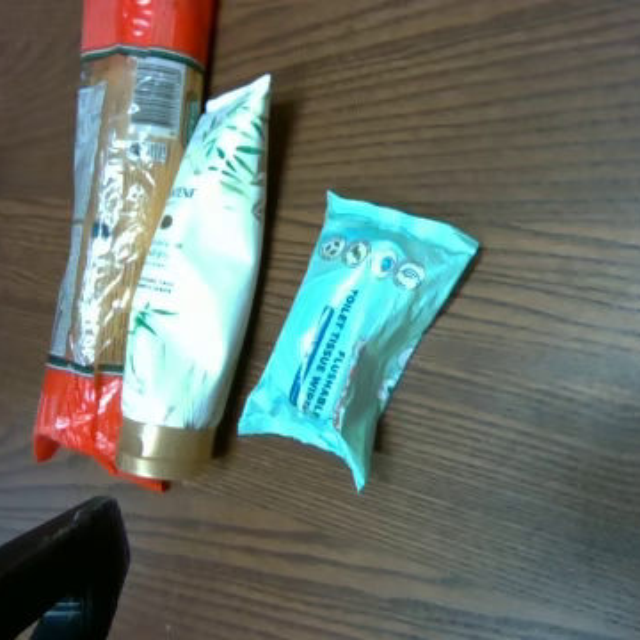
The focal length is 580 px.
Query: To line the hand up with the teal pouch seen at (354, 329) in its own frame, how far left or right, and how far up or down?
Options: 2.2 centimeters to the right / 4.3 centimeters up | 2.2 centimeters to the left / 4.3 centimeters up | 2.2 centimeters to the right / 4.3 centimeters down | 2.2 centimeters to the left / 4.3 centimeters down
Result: 2.2 centimeters to the left / 4.3 centimeters down
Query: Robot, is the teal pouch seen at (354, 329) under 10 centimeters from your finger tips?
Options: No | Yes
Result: No
